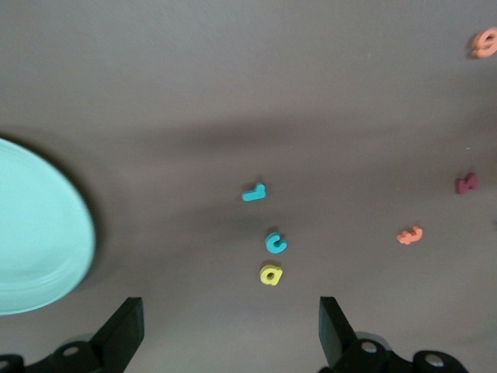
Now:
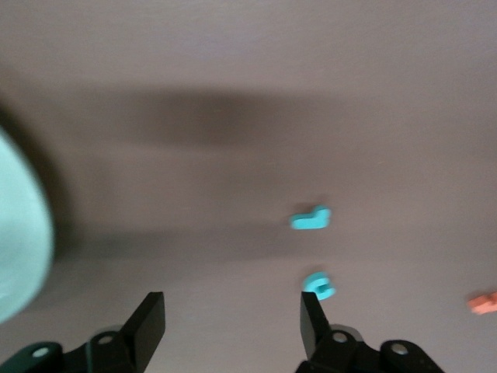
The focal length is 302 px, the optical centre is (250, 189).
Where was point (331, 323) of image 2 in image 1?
[296, 270]
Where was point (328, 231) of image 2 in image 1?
[268, 199]
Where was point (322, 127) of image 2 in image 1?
[243, 131]
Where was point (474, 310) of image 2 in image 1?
[402, 241]
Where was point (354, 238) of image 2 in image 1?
[291, 202]
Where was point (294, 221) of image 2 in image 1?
[244, 196]
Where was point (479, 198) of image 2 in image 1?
[371, 156]
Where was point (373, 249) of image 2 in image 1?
[307, 207]
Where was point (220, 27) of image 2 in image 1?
[164, 86]
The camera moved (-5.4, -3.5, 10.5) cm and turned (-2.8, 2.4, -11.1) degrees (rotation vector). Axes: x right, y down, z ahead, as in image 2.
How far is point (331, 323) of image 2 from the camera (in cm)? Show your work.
In image 1: (296, 270)
Lens distortion: small
Corrected for the turn = (296, 270) rotated by (2.8, -2.4, 11.1) degrees = (268, 260)
Parallax in x = 268 − 331 = -63 px
Pixels from centre = 268 − 250 = 18 px
Depth = (focal length × move right − pixels from centre × move ahead) ÷ parallax = (302 × (-5.4) − 18 × 10.5) ÷ (-63) = (-1630.8 − 189) ÷ (-63) = -1819.8 ÷ (-63) = 28.9 cm
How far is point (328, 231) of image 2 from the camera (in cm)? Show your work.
In image 1: (268, 199)
Lens distortion: small
Corrected for the turn = (268, 199) rotated by (2.8, -2.4, 11.1) degrees = (255, 186)
Parallax in x = 255 − 328 = -73 px
Pixels from centre = 255 − 250 = 5 px
Depth = (focal length × move right − pixels from centre × move ahead) ÷ parallax = (302 × (-5.4) − 5 × 10.5) ÷ (-73) = (-1630.8 − 52.5) ÷ (-73) = -1683.3 ÷ (-73) = 23.1 cm
